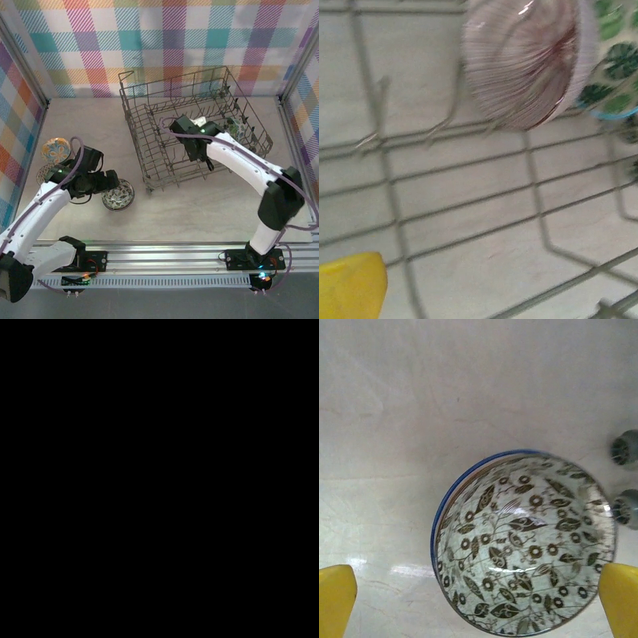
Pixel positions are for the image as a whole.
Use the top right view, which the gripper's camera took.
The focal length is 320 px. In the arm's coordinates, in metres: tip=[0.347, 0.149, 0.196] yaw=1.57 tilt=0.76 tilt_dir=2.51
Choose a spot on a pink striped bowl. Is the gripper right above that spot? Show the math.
Pink striped bowl: pixel (521, 42)
Spot straight below the gripper: (419, 219)
Error right in the picture: about 0.061 m
Error up in the picture: about 0.134 m
Picture right, in the arm's axes = (cos(yaw), sin(yaw)) = (cos(1.57), sin(1.57)) = (0.001, 1.000)
Picture up, in the arm's axes = (-sin(yaw), cos(yaw)) = (-1.000, 0.001)
Move = error right * picture right + error up * picture up = 0.061 * (0.001, 1.000) + 0.134 * (-1.000, 0.001) = (-0.134, 0.061) m
Target = tip + move = (0.347, 0.149) + (-0.134, 0.061) = (0.213, 0.210) m
Length of the move = sqrt((-0.134)^2 + 0.061^2) = 0.147 m
Lined up (within 0.02 m)? 0.147 >= 0.02, so no
